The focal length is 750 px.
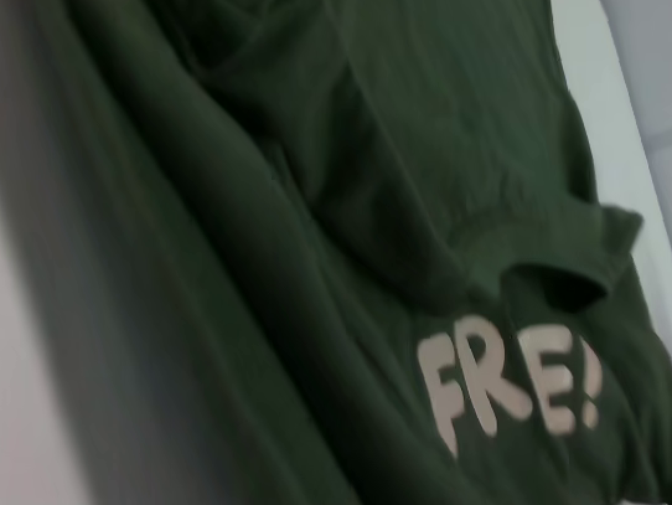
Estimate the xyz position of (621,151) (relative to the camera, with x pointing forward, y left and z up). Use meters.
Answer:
(0.771, -0.291, 0.102)

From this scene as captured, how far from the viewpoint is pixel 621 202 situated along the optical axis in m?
0.705

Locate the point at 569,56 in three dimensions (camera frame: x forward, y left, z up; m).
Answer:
(0.678, -0.209, 0.176)

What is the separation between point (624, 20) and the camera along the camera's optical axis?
0.912 m

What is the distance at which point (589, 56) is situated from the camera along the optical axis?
755 mm

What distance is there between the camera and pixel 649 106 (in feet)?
2.933

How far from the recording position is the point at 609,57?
854mm

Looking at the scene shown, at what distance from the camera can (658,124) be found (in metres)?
0.887

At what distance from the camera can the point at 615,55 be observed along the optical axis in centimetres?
89.3

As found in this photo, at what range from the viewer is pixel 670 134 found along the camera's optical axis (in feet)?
2.890

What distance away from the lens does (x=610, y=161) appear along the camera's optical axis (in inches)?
27.88
